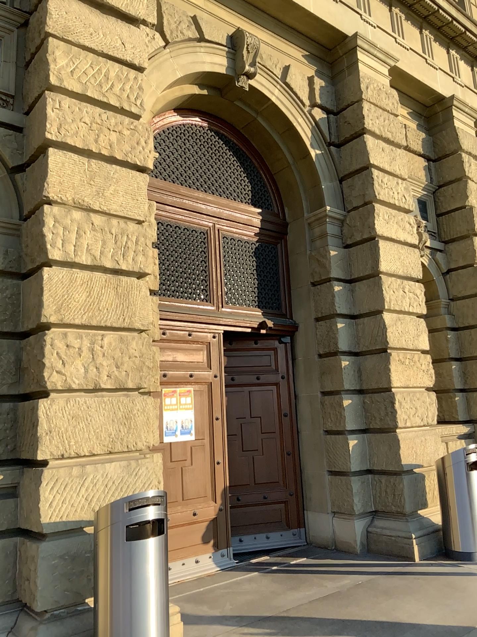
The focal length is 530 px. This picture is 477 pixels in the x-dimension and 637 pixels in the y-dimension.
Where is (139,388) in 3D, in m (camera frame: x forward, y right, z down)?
(4.46, -0.83, 0.64)

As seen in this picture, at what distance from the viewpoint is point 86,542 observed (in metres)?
3.91

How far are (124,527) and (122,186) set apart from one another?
2.85 meters

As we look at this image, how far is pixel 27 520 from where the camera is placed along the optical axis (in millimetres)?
3955

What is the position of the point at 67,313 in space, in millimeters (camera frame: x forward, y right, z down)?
(4141, -1334, 15)

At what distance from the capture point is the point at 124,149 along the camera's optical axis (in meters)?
4.80

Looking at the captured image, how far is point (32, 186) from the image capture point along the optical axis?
15.4 feet

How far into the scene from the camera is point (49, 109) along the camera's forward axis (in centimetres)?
436

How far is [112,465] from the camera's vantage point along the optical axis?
4176mm

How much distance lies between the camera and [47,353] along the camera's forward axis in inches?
158

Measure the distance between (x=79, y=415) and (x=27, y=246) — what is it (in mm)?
1614

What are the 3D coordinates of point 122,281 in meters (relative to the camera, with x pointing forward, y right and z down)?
(4.53, -0.99, -0.26)

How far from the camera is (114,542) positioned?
3428 millimetres

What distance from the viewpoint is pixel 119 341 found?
4426mm
